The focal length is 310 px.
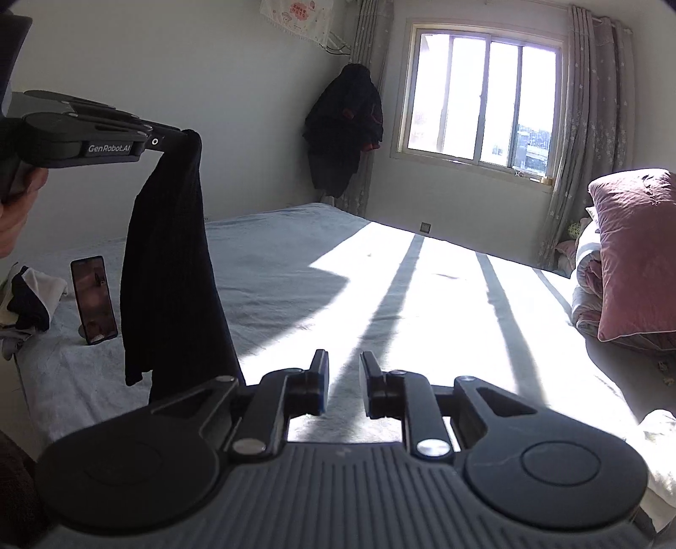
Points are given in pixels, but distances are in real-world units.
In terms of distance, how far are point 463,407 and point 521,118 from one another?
281.0 centimetres

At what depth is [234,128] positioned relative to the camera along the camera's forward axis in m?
1.804

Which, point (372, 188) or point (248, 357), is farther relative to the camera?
point (372, 188)

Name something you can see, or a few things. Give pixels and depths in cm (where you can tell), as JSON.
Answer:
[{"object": "pink pillow", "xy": [638, 254]}, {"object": "bed", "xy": [296, 262], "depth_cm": 97.5}, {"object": "black garment", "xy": [173, 270]}, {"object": "dark coat", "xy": [344, 127], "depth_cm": 229.7}, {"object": "window", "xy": [482, 97]}, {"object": "phone", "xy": [94, 299], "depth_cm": 45.6}]

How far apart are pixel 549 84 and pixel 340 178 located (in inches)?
80.17

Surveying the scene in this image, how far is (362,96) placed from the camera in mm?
2266

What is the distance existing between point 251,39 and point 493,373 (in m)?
2.267

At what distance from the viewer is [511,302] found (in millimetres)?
889

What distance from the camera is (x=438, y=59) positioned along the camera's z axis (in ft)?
7.270

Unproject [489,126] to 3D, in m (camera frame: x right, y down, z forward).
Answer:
(1.248, -1.298, 2.200)

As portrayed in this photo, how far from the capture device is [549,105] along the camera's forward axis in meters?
1.868

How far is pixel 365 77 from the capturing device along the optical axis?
90.00 inches

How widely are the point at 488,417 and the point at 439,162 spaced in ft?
8.750

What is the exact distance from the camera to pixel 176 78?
1304 millimetres

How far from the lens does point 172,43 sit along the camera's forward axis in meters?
1.167

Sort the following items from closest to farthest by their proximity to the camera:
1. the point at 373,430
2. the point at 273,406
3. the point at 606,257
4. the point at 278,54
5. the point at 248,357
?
the point at 273,406
the point at 373,430
the point at 248,357
the point at 606,257
the point at 278,54

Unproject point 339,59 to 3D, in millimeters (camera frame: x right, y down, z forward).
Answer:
(-21, -2033, 2370)

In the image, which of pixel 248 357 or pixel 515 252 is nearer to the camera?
pixel 248 357
